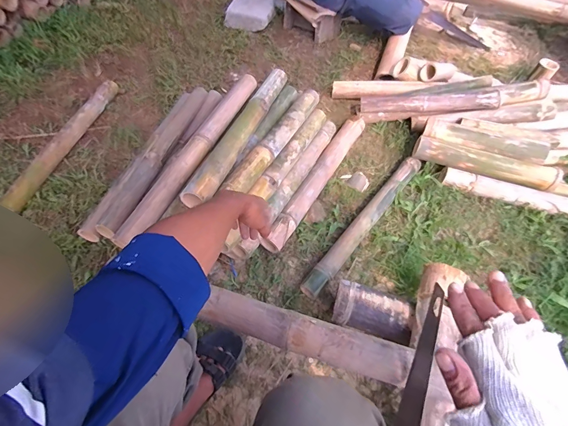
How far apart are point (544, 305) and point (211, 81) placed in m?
1.366

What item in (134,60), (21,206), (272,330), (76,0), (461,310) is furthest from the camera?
(76,0)

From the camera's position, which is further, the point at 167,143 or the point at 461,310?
the point at 167,143

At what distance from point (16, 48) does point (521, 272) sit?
204.0 cm

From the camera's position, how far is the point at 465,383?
26.9cm

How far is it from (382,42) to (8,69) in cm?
163.2

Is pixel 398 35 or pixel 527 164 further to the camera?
pixel 398 35

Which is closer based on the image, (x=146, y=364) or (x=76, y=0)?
(x=146, y=364)

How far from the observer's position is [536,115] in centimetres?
111.9

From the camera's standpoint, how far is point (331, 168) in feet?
3.517

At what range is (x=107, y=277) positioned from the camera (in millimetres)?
304

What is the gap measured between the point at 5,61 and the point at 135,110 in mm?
585

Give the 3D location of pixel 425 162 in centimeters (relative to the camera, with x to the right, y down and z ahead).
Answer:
(48.7, -17.5, 115.8)

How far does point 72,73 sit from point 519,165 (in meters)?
1.643

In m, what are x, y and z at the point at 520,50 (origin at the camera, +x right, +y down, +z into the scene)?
(1.255, -0.865, 1.783)

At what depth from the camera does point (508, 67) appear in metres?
1.646

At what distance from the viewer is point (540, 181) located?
3.411 ft

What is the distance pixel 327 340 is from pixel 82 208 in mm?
773

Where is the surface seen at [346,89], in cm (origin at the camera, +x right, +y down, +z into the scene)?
(24.8, -49.5, 133.8)

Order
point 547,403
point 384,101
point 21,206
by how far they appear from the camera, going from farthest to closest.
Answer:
point 384,101, point 21,206, point 547,403

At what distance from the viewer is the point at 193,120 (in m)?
1.094

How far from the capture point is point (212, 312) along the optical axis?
0.628 meters

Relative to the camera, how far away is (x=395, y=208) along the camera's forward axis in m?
1.063
